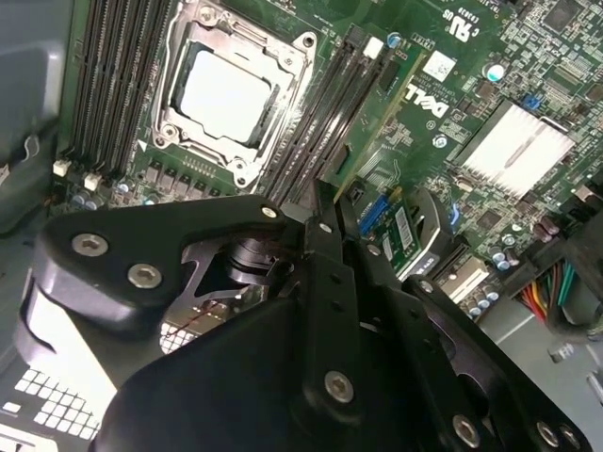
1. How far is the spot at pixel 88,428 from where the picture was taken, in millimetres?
About 202 millimetres.
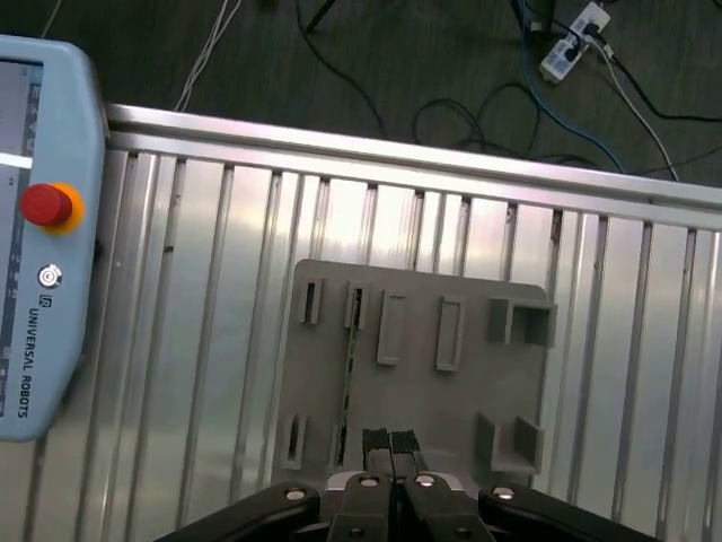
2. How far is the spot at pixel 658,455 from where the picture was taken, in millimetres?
About 372 millimetres.
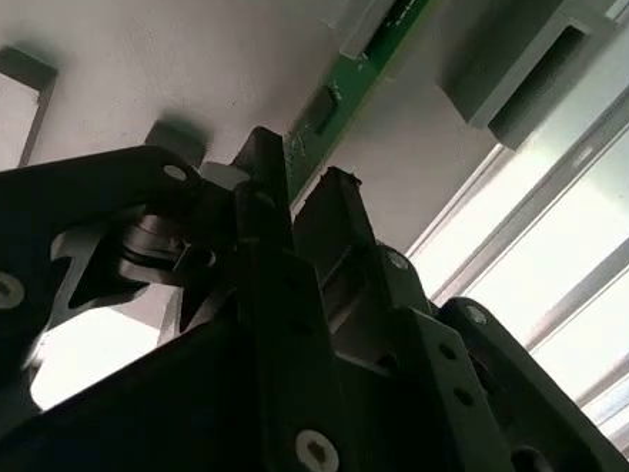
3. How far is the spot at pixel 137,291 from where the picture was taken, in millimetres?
About 107 millimetres.
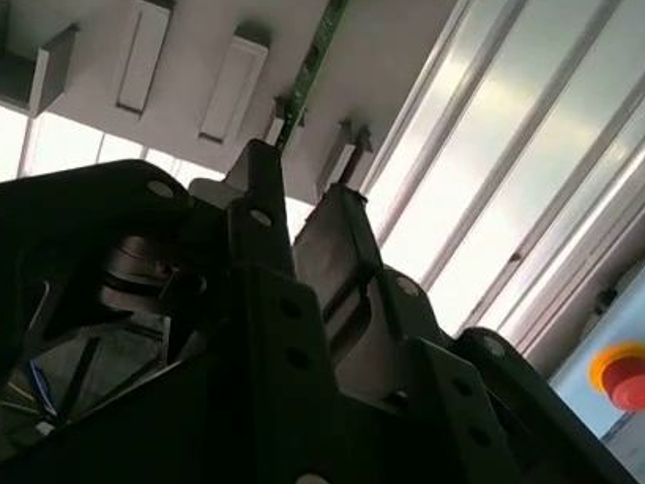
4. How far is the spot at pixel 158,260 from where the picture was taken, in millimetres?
About 113 millimetres.
